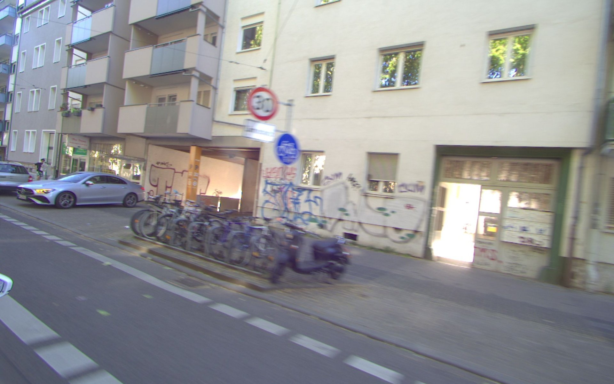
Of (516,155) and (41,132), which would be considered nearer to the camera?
(516,155)

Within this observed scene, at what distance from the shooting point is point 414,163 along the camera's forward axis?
32.7 ft

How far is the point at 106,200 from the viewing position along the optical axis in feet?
43.5

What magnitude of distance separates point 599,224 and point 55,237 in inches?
516

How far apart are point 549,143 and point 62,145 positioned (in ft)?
95.8

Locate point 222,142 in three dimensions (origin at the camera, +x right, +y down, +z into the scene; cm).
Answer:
(-401, -259, 1477)

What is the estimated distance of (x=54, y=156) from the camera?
2567cm

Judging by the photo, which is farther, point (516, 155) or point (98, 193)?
point (98, 193)

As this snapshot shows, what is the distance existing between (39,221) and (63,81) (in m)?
15.9

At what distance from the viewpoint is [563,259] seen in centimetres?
806

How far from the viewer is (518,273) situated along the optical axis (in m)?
8.88

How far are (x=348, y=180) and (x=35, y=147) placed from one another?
28076 mm

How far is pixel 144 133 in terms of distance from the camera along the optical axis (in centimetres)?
1561

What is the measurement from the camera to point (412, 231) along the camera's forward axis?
32.6ft

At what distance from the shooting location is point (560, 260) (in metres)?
8.07

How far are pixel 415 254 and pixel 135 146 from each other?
663 inches

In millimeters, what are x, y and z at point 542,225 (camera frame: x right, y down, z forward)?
(6361, 648, 8575)

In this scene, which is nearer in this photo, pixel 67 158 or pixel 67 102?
pixel 67 102

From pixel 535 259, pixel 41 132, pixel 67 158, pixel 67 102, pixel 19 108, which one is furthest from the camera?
pixel 19 108

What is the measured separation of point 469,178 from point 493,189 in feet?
2.35

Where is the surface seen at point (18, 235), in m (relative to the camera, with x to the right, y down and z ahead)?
(-6.49, 0.75, 7.07)

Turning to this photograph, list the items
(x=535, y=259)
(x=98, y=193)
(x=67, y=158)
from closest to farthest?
(x=535, y=259)
(x=98, y=193)
(x=67, y=158)

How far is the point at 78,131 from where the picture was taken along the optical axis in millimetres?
19217
